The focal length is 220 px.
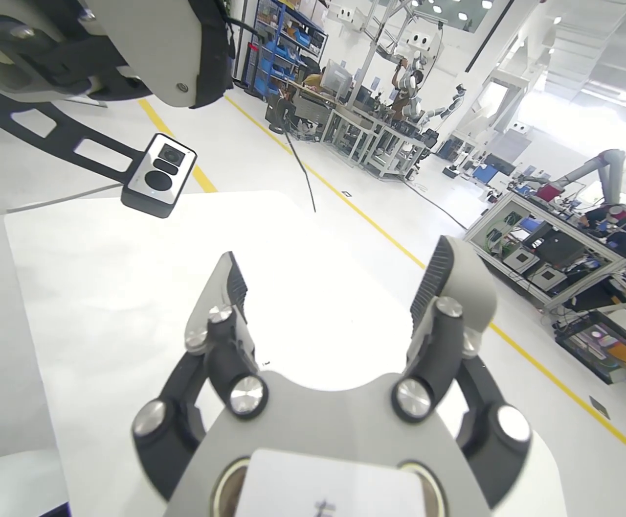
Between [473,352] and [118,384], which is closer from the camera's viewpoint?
[473,352]

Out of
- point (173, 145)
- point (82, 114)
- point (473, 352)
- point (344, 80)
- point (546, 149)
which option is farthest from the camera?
point (546, 149)

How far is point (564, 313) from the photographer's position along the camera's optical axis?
2.460m

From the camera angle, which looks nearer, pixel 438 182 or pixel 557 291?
pixel 557 291

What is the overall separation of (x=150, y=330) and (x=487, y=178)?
7.243 metres

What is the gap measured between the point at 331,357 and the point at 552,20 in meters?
6.986

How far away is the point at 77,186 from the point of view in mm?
1259

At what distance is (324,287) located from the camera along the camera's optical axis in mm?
550

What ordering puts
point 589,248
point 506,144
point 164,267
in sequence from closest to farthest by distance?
point 164,267, point 589,248, point 506,144

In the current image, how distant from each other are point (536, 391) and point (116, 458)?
7.727ft

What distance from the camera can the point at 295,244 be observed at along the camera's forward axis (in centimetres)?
63.3

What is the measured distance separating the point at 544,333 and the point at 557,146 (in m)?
4.623

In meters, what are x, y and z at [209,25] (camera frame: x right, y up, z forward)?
(-0.060, 0.106, 0.107)

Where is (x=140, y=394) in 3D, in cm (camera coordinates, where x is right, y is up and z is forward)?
(-24.3, -19.4, 27.7)

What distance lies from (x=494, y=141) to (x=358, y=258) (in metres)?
5.938

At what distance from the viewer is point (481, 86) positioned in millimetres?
5027

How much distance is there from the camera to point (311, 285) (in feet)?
1.768

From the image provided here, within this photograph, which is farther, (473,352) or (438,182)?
(438,182)

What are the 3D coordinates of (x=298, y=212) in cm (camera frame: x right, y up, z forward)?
(-11.7, 10.3, 77.2)

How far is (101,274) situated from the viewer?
36.1 cm

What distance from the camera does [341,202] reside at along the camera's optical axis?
265.3 cm

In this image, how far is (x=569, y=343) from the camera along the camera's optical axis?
7.069ft

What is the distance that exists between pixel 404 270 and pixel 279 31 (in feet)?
15.249
